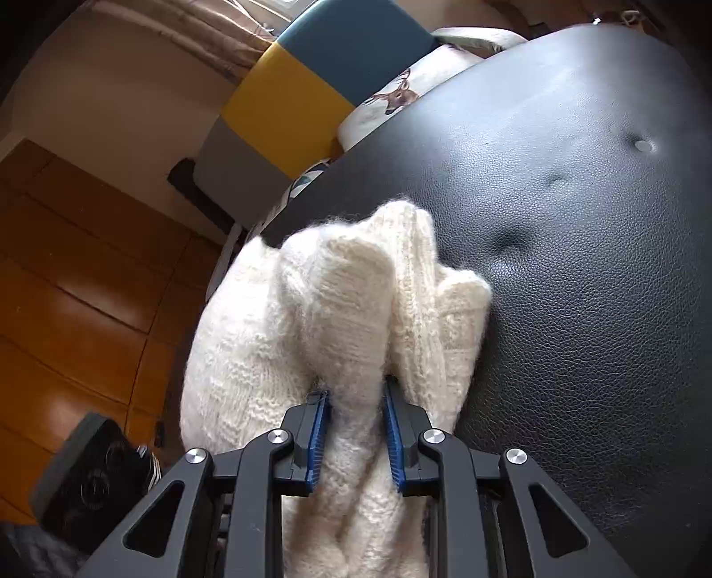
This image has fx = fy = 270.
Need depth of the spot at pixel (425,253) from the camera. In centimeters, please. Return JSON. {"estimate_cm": 14.5}
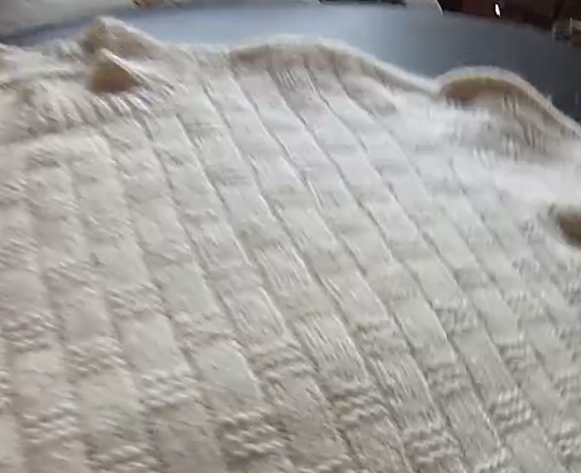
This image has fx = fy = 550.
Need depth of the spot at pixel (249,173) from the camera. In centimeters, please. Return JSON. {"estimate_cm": 23.0}
